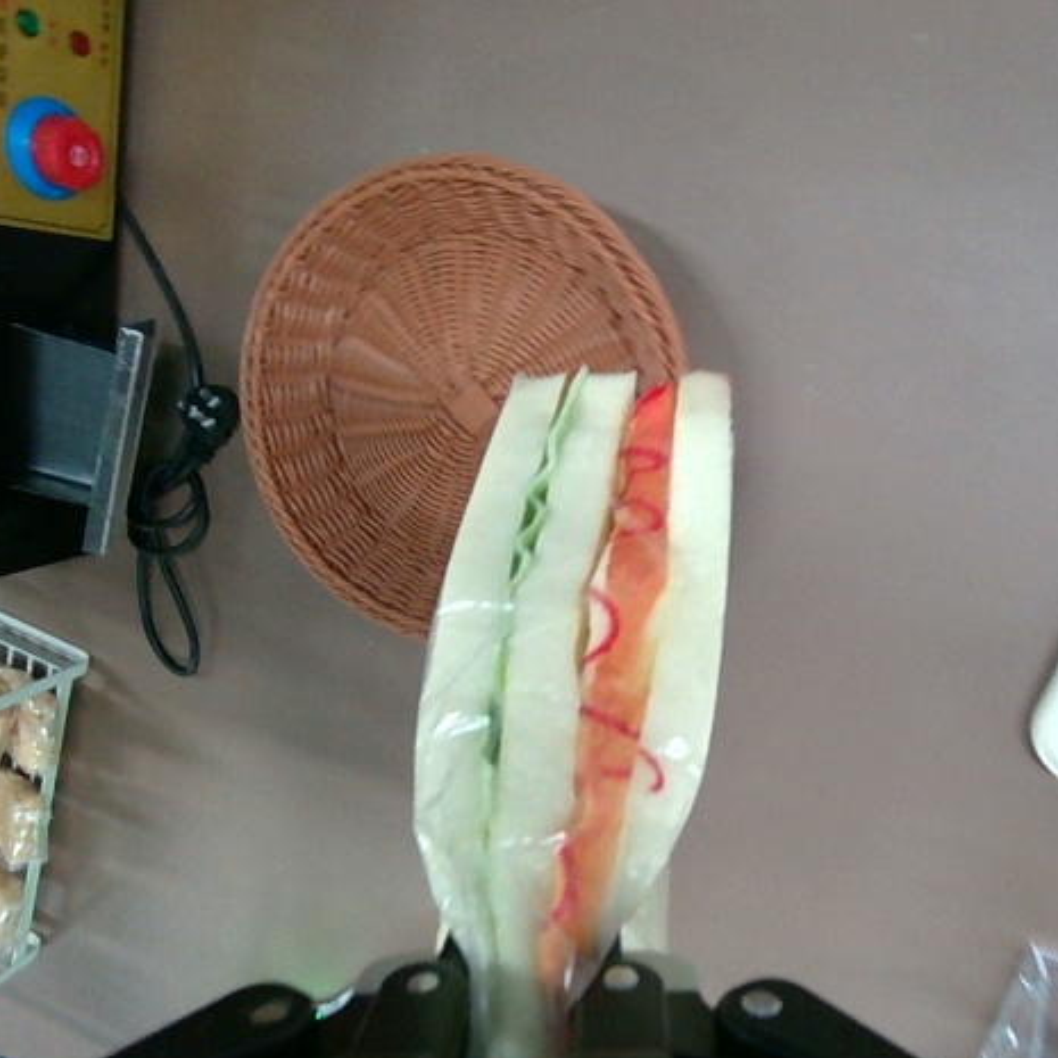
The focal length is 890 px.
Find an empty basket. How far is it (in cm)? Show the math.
Position in the image: (397, 376)
Endpoints: (276, 518), (587, 198)
Span in pixels = √((587 - 276)² + (518 - 198)²) = 446 px
True span ≈ 28.1 cm
Distance from the camera = focal length × true span / span in pixels = 890 × 28.1 / 446 = 56.1 cm
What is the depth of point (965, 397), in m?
0.508
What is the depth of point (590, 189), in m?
0.532
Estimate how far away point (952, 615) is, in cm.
53.6
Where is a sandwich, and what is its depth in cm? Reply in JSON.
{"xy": [579, 683], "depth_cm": 14.4}
